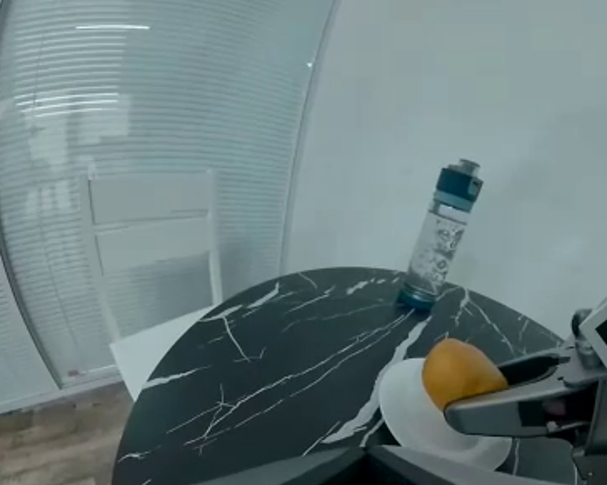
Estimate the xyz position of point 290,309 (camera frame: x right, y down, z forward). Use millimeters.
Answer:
(-21, 97, 367)

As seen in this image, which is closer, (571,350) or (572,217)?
(571,350)

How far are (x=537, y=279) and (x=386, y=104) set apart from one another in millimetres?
776

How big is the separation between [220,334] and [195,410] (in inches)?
4.42

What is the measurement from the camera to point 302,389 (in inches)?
8.82

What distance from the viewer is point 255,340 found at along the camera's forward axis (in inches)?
11.47

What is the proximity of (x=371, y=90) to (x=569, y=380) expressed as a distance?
1.08m

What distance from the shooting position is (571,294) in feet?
1.33

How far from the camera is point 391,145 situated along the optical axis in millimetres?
869

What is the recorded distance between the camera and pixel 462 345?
0.17 meters

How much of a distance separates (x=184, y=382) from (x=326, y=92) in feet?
3.58

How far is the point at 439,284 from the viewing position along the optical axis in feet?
1.29

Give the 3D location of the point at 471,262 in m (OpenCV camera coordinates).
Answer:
(0.494, 0.037, 0.649)

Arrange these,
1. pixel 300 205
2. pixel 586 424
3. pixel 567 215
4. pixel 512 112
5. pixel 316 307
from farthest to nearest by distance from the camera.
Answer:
pixel 300 205, pixel 512 112, pixel 567 215, pixel 316 307, pixel 586 424

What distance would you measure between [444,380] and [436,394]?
0.02 metres

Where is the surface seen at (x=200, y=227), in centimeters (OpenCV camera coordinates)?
(-30.3, -5.2, 77.4)

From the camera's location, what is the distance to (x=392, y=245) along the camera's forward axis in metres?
0.87

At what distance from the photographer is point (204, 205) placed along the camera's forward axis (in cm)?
76.4

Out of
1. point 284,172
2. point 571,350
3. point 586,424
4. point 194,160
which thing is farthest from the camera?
point 284,172

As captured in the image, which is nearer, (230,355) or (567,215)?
(230,355)

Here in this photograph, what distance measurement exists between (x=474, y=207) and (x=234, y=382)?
759 mm

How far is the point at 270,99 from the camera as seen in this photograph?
94.5cm

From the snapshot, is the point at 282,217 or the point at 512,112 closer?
the point at 512,112
